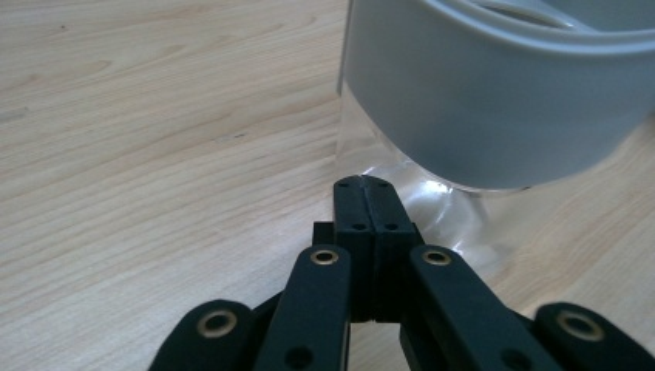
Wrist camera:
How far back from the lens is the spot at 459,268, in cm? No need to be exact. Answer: 7 cm
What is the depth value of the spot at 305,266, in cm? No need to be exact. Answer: 7 cm
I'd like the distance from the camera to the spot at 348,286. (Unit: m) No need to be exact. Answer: 0.06 m
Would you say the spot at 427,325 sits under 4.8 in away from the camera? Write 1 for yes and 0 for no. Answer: 1
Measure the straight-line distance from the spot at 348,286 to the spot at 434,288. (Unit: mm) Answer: 16 mm
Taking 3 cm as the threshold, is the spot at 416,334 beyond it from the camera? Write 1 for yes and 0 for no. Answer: 1
